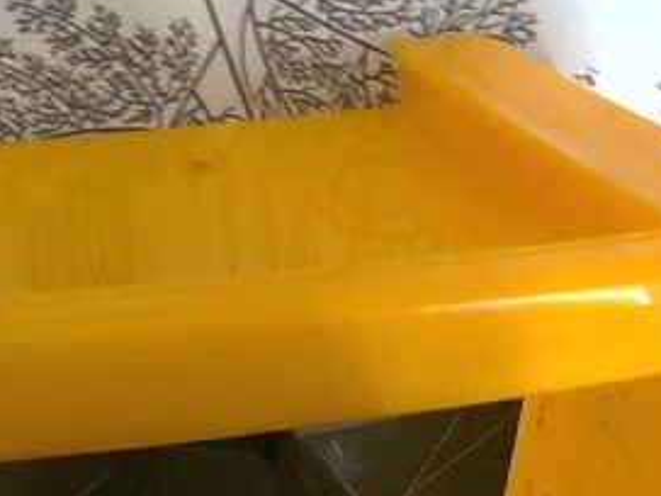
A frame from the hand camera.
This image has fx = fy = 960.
With the point at x=414, y=327 as zero, what's the depth of the point at x=411, y=436? (Unit: millimetres) Format: JSON

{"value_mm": 85}

The point at x=329, y=280 is how far from the point at x=6, y=200? (Unit: millimetres) Format: JSON

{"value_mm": 59}

Identify whichever of the point at x=477, y=42 and the point at x=115, y=312 lies farther from the camera. Format: JSON

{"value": "point at x=477, y=42"}

